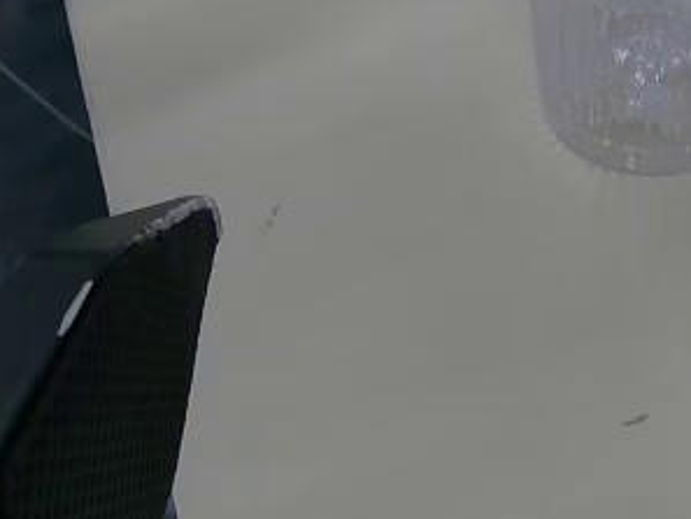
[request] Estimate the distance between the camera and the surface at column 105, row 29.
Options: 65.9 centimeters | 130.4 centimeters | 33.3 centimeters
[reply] 33.3 centimeters
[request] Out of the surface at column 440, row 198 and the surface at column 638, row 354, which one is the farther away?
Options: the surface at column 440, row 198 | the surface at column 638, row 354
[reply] the surface at column 440, row 198
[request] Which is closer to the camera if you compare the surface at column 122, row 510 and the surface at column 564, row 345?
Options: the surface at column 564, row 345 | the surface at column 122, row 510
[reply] the surface at column 122, row 510
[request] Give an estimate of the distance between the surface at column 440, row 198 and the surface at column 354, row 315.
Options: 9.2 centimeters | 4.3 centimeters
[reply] 4.3 centimeters
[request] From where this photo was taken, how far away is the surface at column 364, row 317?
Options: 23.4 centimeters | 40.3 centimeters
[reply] 23.4 centimeters
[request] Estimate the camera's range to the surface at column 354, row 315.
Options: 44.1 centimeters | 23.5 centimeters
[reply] 23.5 centimeters
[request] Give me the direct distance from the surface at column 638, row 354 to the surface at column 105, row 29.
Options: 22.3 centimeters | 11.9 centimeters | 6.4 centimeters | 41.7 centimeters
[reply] 22.3 centimeters
